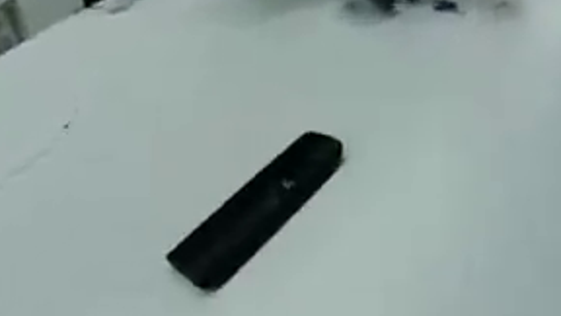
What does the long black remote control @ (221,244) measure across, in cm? roughly 3.8 centimeters
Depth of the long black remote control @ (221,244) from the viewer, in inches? The long black remote control @ (221,244) sits about 10.2 inches away.
